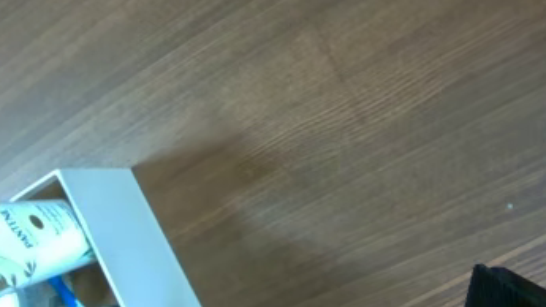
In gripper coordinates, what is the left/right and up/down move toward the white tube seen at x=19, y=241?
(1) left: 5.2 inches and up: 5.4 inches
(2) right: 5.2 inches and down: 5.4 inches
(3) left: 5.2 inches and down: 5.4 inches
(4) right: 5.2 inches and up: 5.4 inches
(3) left: 5.2 inches and down: 5.4 inches
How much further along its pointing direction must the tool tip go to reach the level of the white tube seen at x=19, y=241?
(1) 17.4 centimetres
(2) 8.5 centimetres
(1) 17.4 centimetres
